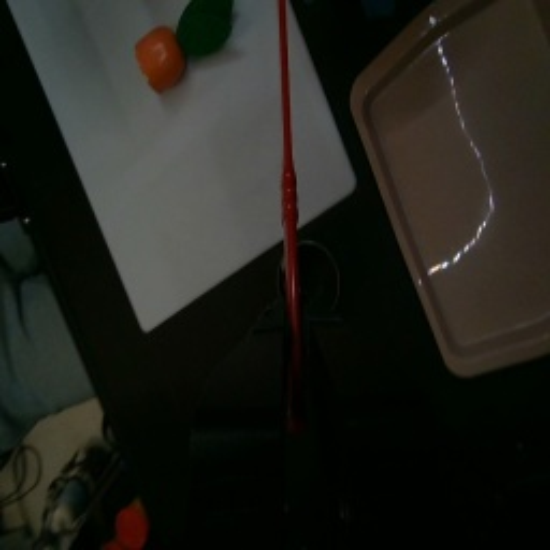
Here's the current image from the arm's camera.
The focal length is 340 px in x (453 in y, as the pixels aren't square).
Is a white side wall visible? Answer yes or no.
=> no
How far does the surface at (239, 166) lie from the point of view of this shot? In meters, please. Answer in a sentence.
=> The estimated depth of the surface at (239, 166) from the camera is 0.337m.
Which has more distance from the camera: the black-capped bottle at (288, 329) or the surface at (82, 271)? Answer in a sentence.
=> There isn't a black-capped bottle in this view.
